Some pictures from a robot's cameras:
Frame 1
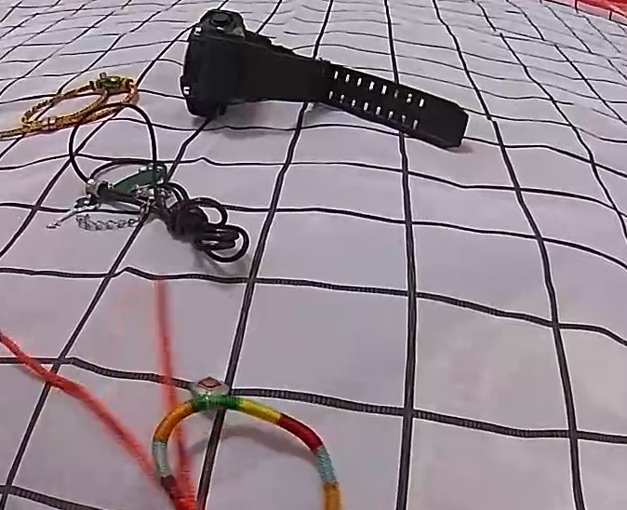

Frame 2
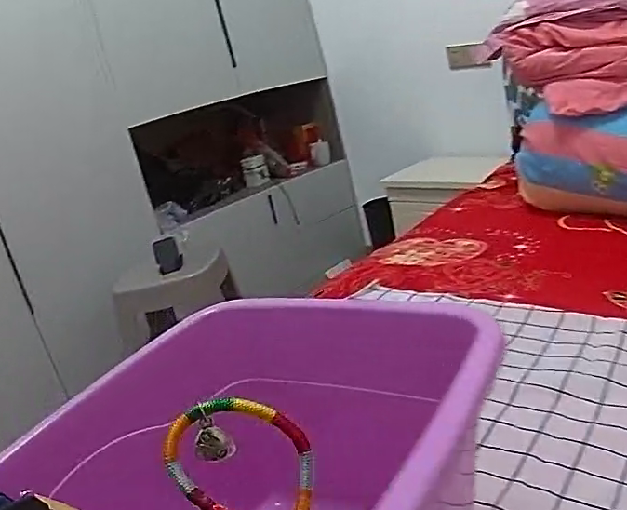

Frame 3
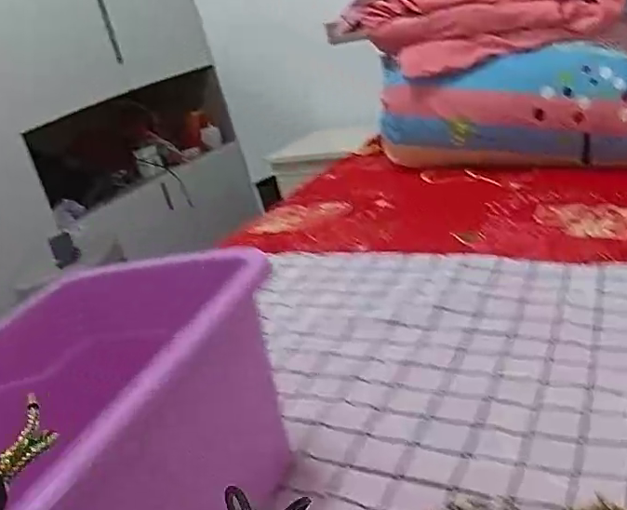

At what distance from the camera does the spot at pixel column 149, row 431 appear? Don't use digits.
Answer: Eleven inches.
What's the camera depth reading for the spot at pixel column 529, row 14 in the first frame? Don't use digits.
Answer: Twenty-one inches.
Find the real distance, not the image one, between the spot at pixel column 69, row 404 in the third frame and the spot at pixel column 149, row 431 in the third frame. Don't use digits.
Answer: Ten inches.
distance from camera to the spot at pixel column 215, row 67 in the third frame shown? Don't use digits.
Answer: Ninety-nine inches.
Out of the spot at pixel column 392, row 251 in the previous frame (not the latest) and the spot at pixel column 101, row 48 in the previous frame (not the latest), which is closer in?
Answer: The spot at pixel column 392, row 251 in the previous frame (not the latest).
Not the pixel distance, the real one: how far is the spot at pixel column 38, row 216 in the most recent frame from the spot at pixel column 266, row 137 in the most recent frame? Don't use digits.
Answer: Forty-five inches.
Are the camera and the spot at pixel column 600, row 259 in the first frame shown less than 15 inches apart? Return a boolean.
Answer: True
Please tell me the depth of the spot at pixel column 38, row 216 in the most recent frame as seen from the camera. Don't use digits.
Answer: Sixty-nine inches.
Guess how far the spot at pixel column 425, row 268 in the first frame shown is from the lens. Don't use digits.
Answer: Seven inches.
